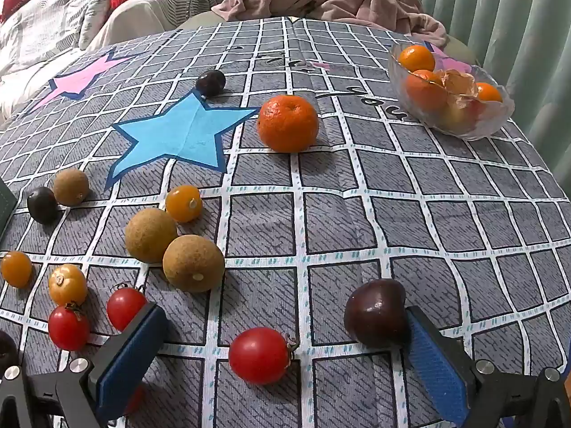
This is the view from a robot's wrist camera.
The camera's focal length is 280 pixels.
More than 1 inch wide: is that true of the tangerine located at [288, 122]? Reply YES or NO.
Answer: YES.
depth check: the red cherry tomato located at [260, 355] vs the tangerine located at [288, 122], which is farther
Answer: tangerine
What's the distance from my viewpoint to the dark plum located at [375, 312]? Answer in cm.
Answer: 9.6
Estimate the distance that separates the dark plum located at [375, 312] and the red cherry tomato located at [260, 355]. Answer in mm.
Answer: 45
